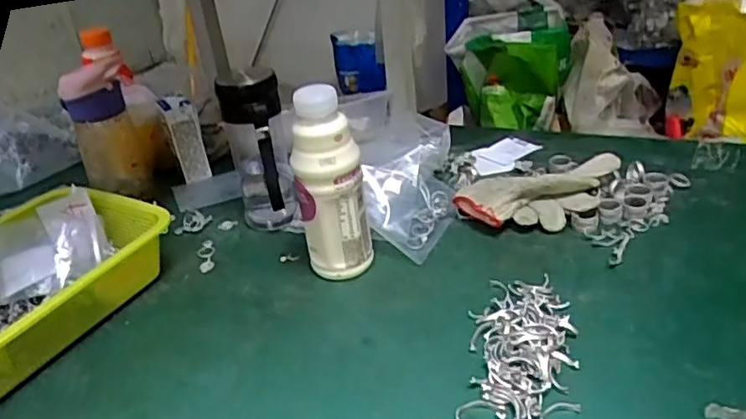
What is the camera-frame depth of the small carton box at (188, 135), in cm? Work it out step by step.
Edge pixels: (173, 96), (202, 180)
True span across the view: about 12.5 cm
Span in pixels = sqrt((202 - 173)^2 + (180 - 96)^2) = 89 px
Focal length: about 600 px
Distance from the camera = focal length * true span / span in pixels = 600 * 12.5 / 89 = 84.3 cm
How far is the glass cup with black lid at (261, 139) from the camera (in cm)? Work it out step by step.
Edge pixels: (243, 69), (270, 231)
True span across the view: about 19.2 cm
Span in pixels = sqrt((270 - 243)^2 + (231 - 69)^2) = 164 px
Distance from the camera = focal length * true span / span in pixels = 600 * 19.2 / 164 = 70.2 cm
